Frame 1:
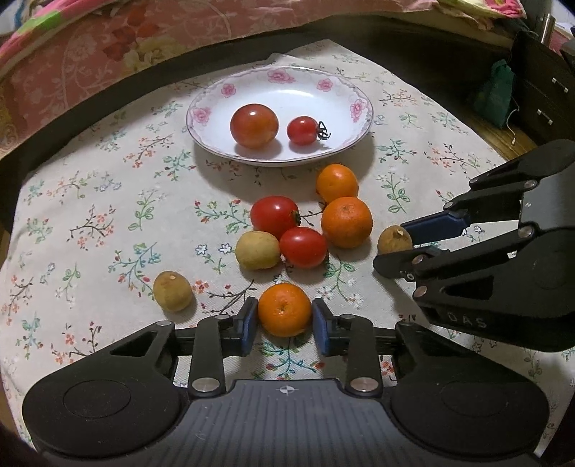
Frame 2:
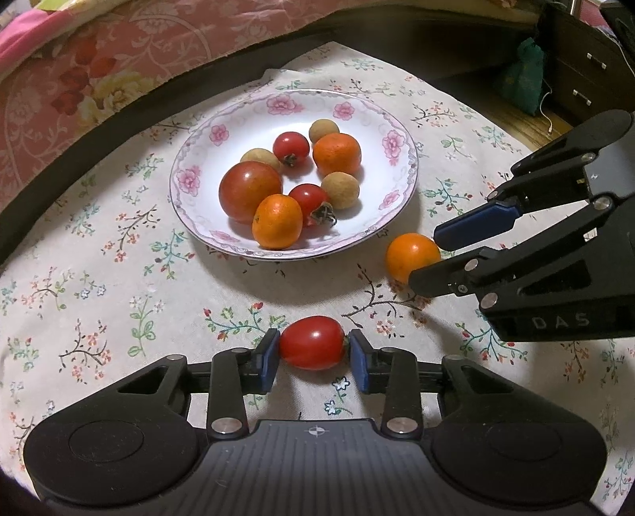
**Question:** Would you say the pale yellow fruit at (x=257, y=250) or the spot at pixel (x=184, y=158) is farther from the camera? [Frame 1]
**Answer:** The spot at pixel (x=184, y=158) is farther.

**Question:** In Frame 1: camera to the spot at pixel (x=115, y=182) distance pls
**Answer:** It's about 9.0 inches away.

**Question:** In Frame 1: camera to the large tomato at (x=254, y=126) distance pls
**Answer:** It's 8.2 inches away.

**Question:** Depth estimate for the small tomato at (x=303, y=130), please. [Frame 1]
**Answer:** 8.7 inches, roughly.

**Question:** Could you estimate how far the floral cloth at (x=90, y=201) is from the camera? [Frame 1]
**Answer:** The floral cloth at (x=90, y=201) sits about 8.5 inches away.

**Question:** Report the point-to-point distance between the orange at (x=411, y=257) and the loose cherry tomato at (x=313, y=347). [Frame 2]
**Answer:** Around 3.0 inches, point to point.

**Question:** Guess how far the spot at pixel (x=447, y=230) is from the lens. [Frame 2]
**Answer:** Close to 6.4 inches.

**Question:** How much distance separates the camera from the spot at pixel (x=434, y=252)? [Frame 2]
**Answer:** Depth: 6.5 inches.

